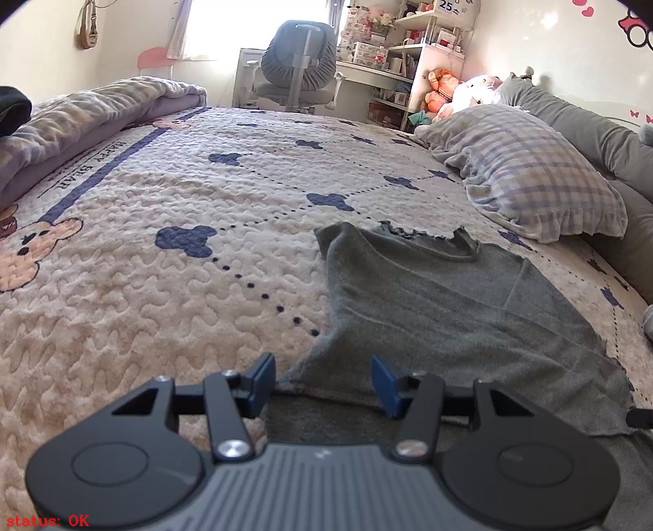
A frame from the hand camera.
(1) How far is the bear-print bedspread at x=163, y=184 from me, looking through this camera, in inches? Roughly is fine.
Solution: Around 14 in.
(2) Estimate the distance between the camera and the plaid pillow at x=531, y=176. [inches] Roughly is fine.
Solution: Around 19 in.
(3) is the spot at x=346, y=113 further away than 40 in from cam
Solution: Yes.
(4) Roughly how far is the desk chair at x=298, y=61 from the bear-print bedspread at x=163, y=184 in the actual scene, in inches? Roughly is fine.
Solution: Around 51 in.
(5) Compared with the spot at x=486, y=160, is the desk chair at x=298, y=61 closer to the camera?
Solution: No.
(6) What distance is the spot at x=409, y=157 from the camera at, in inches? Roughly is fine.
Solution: Around 29 in.
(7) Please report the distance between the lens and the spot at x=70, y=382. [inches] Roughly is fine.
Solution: Around 5 in.
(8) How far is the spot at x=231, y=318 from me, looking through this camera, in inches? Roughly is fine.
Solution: Around 8 in.
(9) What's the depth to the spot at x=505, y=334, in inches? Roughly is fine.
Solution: Around 9 in.
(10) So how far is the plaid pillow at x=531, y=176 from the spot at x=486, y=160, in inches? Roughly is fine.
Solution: Around 5 in.
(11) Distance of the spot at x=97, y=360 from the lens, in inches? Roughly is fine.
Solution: Around 6 in.
